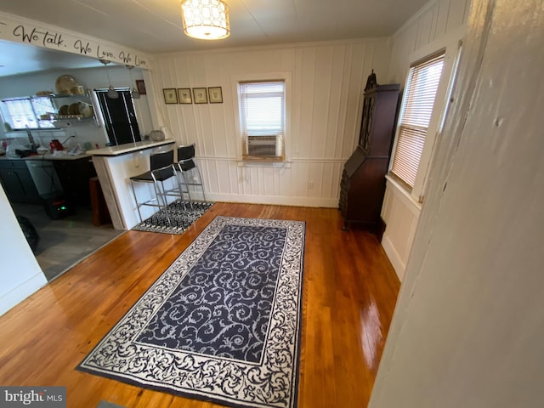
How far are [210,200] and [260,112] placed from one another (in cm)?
170

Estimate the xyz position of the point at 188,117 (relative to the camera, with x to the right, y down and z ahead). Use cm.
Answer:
(-132, -136, 349)

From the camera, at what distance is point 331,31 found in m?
2.45

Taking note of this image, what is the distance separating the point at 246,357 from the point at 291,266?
954mm

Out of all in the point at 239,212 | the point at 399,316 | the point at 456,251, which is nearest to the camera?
the point at 456,251

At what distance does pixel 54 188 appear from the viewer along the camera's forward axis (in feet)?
12.3

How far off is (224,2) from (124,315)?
2.50m

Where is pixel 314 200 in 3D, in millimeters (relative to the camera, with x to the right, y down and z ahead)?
(686, -61, 3535)

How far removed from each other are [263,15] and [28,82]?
491cm

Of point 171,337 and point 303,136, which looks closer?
point 171,337

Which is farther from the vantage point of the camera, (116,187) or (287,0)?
(116,187)

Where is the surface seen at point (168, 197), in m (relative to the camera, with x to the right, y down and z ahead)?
(-1.72, -0.11, 3.68)

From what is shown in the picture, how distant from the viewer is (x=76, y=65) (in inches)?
139

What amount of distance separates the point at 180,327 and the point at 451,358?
1711mm

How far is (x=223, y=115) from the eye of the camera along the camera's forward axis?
11.0 ft

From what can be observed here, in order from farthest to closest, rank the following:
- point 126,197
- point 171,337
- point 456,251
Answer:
point 126,197, point 171,337, point 456,251

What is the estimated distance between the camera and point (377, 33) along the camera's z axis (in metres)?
2.53

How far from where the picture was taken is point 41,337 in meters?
1.55

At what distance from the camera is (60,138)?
429 centimetres

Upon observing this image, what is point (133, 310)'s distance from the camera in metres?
1.75

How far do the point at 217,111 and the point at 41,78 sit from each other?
3569mm

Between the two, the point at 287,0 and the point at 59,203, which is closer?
the point at 287,0

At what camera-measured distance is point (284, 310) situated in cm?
173
